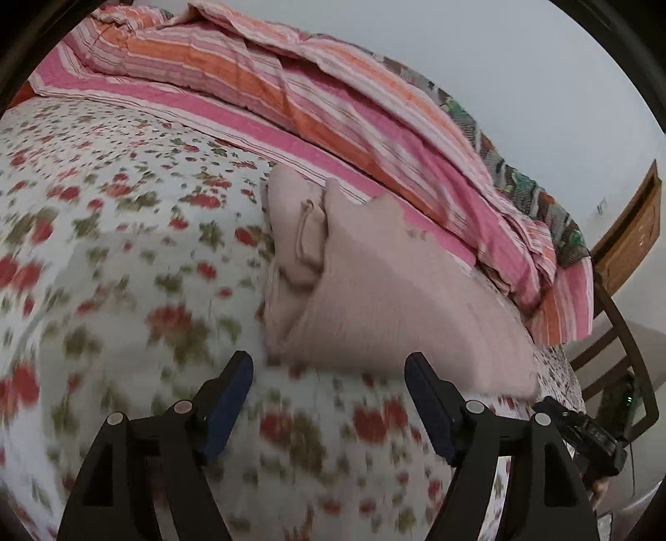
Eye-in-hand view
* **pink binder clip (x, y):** No pink binder clip in this image.
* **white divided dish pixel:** No white divided dish in this image.
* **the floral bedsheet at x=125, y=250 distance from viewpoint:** 0.11 meters.
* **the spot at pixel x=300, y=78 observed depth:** 0.29 meters.
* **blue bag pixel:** Not in the image.
